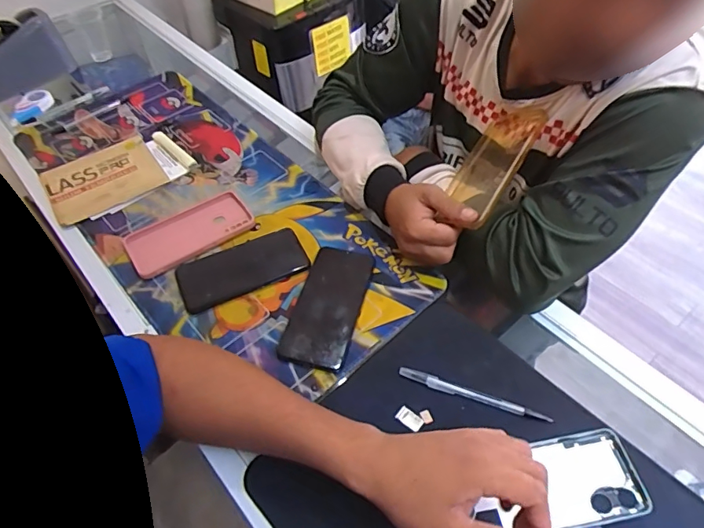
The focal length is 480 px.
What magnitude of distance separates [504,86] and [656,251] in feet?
5.72

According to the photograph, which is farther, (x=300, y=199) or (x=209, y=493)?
(x=209, y=493)

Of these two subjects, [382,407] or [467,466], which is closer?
[467,466]

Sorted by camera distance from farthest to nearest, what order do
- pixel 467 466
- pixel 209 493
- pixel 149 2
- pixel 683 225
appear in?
pixel 683 225 > pixel 209 493 > pixel 149 2 > pixel 467 466

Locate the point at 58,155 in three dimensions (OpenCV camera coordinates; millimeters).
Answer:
(-433, -159, 707)

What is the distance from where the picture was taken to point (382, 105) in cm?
69.6

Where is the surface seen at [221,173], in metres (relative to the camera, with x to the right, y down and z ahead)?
(-0.190, -0.133, 0.701)

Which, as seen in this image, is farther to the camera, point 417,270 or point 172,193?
point 172,193

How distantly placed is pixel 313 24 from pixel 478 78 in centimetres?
64.7

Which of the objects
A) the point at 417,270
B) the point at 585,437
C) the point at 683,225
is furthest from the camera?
the point at 683,225

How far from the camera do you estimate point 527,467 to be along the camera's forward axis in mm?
363

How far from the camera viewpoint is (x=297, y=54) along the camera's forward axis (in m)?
1.11

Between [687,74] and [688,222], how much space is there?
199.0 centimetres

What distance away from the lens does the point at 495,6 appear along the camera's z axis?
1.884 ft

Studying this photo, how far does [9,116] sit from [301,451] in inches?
27.97

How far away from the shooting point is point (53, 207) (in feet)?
2.12

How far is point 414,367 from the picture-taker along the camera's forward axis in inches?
20.13

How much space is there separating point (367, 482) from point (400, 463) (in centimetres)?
2.9

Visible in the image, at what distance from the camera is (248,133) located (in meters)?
0.76

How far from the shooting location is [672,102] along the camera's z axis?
44.2cm

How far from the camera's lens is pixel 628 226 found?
49.3cm

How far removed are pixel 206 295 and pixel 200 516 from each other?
104.8 centimetres

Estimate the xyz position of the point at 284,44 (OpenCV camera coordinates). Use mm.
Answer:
(-152, -498, 1087)
